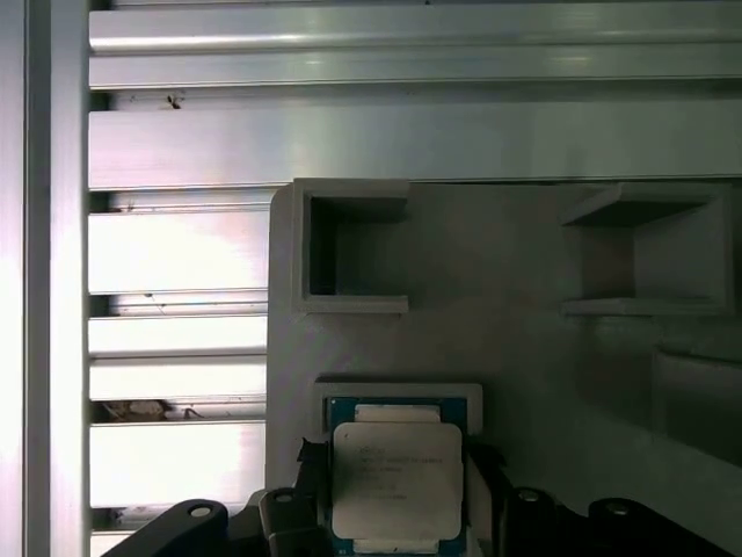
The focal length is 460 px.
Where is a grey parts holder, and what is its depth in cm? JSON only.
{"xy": [653, 240], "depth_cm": 15.7}
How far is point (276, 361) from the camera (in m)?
0.17
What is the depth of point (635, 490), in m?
0.17
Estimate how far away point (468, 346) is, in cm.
16.7
